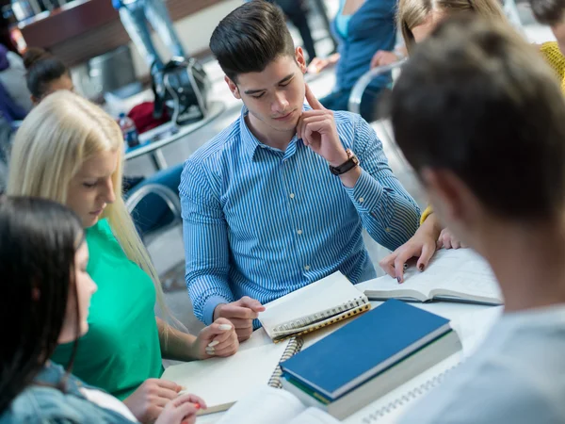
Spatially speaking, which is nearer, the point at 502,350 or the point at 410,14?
the point at 502,350

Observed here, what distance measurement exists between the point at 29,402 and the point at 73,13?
7792 millimetres

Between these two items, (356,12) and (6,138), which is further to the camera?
(6,138)

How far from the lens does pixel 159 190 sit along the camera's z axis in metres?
3.17

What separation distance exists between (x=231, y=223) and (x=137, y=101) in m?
6.62

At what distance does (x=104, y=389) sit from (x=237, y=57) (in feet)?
2.97

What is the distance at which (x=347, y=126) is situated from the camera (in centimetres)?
199

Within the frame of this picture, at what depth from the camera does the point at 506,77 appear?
678 millimetres

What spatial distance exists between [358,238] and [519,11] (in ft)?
17.4

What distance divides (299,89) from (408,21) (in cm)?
41

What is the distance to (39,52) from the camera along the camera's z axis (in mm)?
4402

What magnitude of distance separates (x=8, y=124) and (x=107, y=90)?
6.61ft

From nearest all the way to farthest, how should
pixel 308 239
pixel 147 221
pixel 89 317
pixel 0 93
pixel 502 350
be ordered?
pixel 502 350 → pixel 89 317 → pixel 308 239 → pixel 147 221 → pixel 0 93

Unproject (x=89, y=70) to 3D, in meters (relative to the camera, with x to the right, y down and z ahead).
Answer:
(-1.99, -1.47, 7.30)

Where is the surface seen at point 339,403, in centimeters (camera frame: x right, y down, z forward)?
(9, 31, 115)

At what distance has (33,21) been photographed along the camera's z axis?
804cm

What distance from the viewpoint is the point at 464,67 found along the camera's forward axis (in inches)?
27.3

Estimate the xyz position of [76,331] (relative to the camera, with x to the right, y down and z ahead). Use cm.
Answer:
(-31, 18, 107)

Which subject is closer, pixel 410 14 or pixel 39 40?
pixel 410 14

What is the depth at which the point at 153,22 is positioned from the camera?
5.15m

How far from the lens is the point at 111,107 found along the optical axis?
4477 millimetres

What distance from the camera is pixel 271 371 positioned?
4.69 ft

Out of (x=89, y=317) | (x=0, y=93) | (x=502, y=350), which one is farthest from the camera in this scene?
(x=0, y=93)
